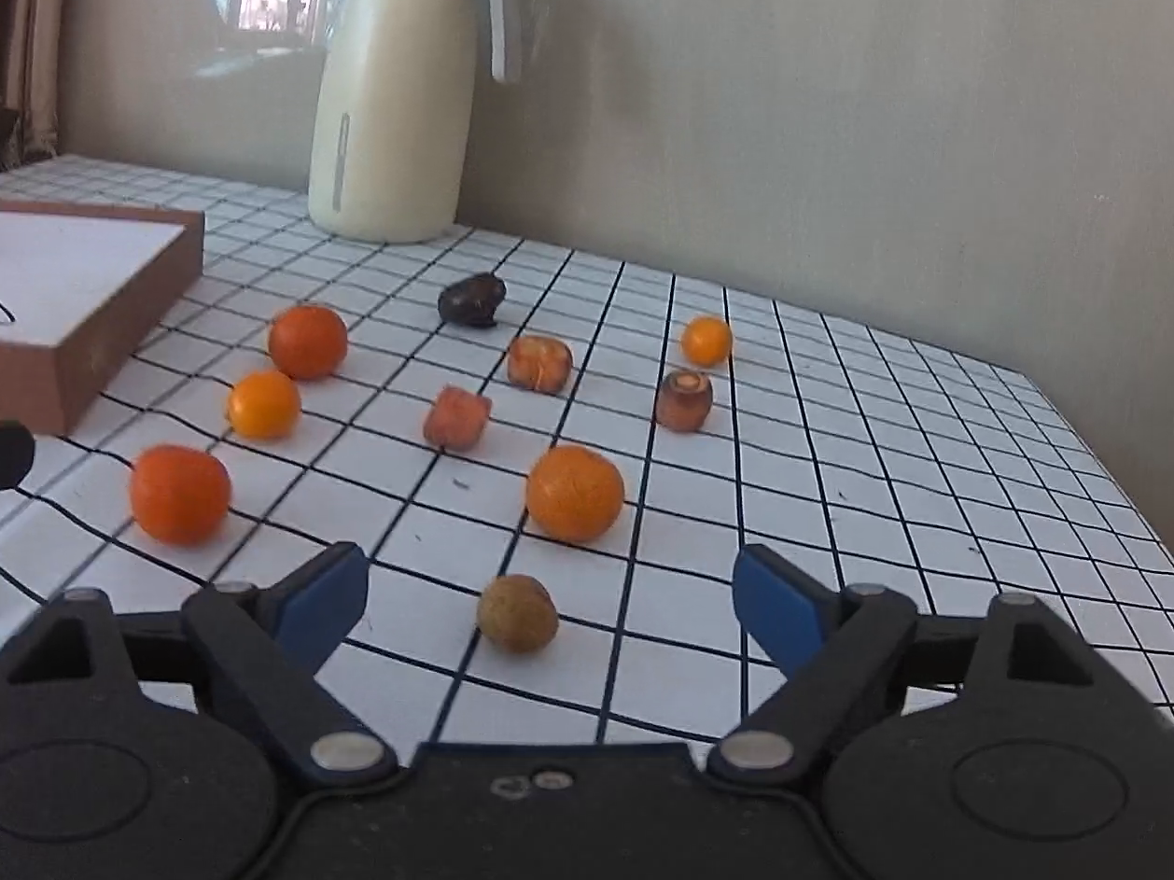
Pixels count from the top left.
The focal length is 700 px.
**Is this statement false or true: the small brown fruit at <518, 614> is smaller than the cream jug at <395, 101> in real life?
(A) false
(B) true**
B

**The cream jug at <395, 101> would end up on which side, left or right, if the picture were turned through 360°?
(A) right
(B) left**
B

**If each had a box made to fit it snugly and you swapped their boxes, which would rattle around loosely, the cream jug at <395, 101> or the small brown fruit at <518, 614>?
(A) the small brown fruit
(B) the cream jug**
A

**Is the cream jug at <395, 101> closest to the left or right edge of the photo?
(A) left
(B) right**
A

